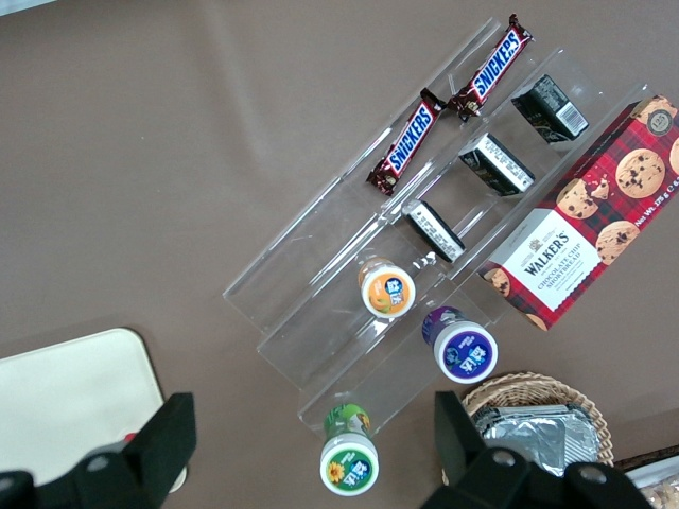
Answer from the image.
Comparing how far the spot at (x=551, y=137) and the spot at (x=303, y=275) are from the camera, the farther is the spot at (x=303, y=275).
The spot at (x=394, y=239) and the spot at (x=551, y=137) are 22.0 cm apart.
The spot at (x=226, y=203) appears at a camera distance of 55.9 cm.
The scene depth at the spot at (x=573, y=329) is 59.2 cm.
Going straight from the spot at (x=573, y=329) to the spot at (x=246, y=358) covers 45.7 cm.
The scene depth at the spot at (x=246, y=358) is 58.2 cm.
As the crow flies, the spot at (x=303, y=275) to the spot at (x=226, y=203) is 14.1 cm.
